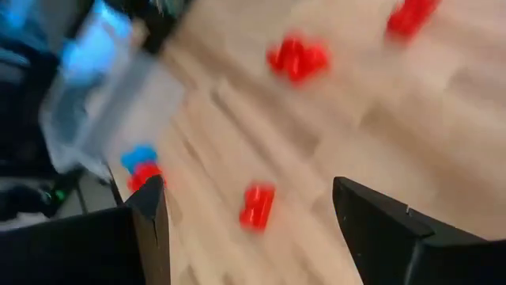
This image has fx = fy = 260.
Q: Can you estimate how wide the studded red block at pixel x=258, y=195 actually is?
[A] 2.1 cm
[B] 3.8 cm
[C] 7.1 cm
[D] 13.0 cm
A: [B] 3.8 cm
Q: What is the real-world size of the studded red block at pixel x=258, y=195 at its longest?
[A] 1.6 cm
[B] 6.3 cm
[C] 3.2 cm
A: [B] 6.3 cm
